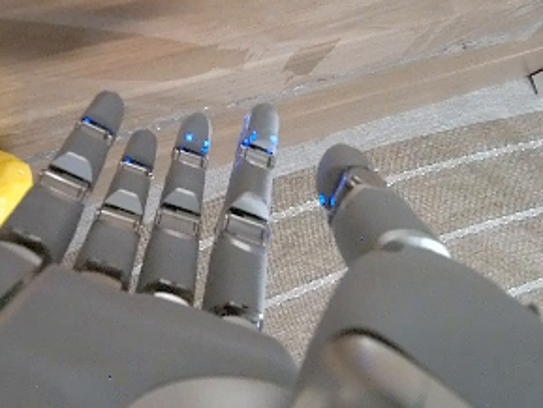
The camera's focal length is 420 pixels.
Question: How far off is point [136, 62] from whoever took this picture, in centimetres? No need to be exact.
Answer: about 23 cm

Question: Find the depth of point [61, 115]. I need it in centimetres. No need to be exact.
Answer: about 25 cm

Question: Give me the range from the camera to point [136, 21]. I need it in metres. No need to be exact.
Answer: about 0.19 m

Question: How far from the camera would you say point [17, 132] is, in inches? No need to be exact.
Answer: about 10 in

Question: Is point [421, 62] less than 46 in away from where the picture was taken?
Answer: yes

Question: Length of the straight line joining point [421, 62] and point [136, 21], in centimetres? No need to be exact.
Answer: about 39 cm

